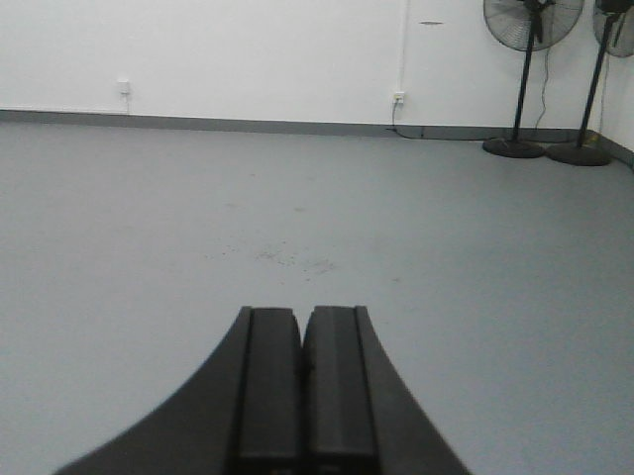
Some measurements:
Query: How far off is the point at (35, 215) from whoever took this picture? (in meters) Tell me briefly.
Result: It's roughly 2.28 m from the lens.
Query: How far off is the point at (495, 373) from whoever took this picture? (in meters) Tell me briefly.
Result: It's roughly 1.38 m from the lens.
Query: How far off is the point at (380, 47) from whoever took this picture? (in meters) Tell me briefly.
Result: It's roughly 3.37 m from the lens.
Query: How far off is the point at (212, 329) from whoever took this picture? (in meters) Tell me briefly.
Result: It's roughly 1.53 m from the lens.
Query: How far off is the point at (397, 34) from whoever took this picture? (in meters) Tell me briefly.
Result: It's roughly 3.32 m from the lens.
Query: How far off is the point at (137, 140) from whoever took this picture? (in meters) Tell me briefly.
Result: It's roughly 3.43 m from the lens.
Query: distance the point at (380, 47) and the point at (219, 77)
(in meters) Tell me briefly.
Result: Estimated: 1.16 m.
